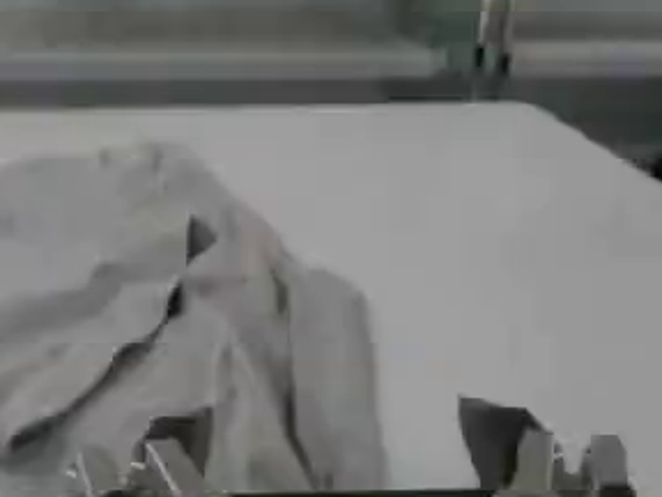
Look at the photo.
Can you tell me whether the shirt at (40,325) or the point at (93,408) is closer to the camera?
The nearer one is the point at (93,408).
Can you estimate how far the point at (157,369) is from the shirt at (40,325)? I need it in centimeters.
7.1 centimeters or so.
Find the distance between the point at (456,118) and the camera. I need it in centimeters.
The point at (456,118) sits about 73.2 centimeters away.
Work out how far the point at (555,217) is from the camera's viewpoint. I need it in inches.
About 20.5 inches from the camera.
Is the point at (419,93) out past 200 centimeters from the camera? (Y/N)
N
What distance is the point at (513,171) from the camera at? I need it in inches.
Roughly 23.6 inches.
